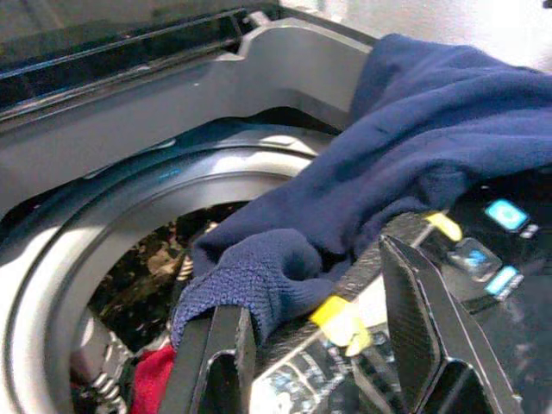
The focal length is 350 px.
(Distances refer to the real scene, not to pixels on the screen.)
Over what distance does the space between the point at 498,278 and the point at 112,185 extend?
14.94 inches

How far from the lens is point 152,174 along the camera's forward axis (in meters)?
0.422

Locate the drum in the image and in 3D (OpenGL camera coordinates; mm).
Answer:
(104, 250), at (-203, -51, -407)

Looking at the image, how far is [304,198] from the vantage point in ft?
0.671

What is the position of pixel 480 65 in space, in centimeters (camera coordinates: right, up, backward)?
(13.5, 9.5, -23.3)

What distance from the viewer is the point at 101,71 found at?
0.302 meters

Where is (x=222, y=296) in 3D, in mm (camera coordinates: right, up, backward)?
(-13, -21, -80)

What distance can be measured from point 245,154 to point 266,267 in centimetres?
36.1

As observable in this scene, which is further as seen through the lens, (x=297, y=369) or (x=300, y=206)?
(x=300, y=206)

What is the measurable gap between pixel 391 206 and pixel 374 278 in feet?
0.153

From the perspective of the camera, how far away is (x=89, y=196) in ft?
1.248

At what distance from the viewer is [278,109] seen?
1.378ft

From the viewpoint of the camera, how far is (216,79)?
1.166 feet

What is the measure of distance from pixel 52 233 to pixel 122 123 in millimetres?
134

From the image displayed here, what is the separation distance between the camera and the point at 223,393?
70mm

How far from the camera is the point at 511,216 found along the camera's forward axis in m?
0.175

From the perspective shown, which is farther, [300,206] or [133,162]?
[133,162]

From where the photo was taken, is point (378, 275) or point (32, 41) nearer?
point (378, 275)
